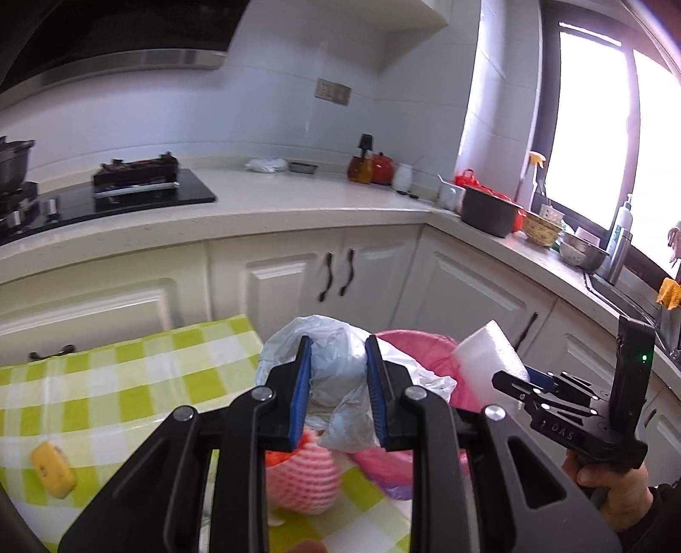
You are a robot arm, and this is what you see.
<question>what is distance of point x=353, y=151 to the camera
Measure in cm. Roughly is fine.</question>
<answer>Roughly 115cm</answer>
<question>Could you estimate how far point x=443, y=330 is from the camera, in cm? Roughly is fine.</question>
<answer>Roughly 76cm</answer>
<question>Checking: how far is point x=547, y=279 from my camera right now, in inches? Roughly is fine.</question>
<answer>Roughly 18in</answer>
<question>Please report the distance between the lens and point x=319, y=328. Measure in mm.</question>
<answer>Roughly 126mm</answer>
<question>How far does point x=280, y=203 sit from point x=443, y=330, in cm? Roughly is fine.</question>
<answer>Roughly 61cm</answer>
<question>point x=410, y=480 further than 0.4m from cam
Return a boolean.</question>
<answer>False</answer>
